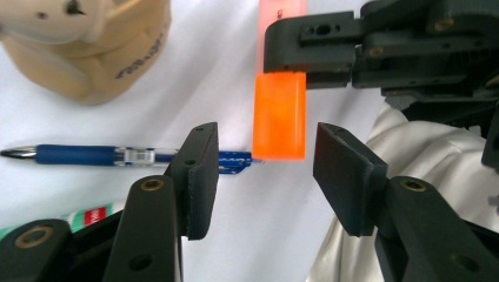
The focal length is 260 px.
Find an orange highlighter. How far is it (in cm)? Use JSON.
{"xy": [279, 120], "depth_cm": 11.6}
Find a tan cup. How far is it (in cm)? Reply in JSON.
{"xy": [88, 72], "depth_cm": 11.3}
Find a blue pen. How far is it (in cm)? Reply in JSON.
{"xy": [105, 155], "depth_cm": 14.5}
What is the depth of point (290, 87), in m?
0.116
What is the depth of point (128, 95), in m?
0.162
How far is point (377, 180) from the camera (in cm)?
7.3
